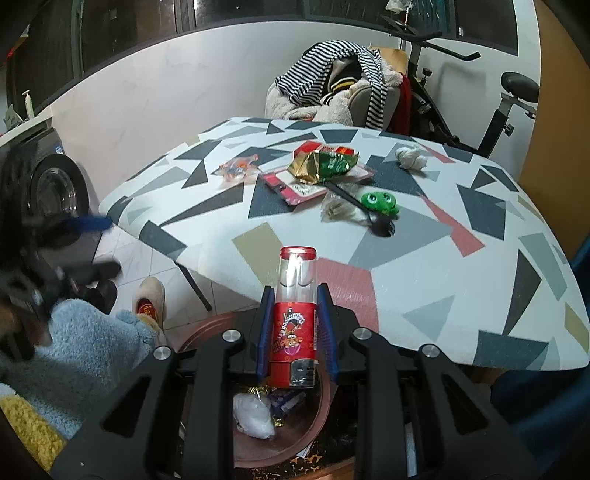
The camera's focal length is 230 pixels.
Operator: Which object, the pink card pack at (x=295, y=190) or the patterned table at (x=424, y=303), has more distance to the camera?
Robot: Looks like the pink card pack.
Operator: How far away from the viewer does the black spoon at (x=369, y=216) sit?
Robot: Close to 26.2 cm.
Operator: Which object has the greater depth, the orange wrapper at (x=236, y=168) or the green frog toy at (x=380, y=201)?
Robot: Looks like the orange wrapper.
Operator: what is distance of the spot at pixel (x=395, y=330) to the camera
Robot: 16.9 cm.
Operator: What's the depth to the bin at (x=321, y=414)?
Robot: Close to 23.1 cm.
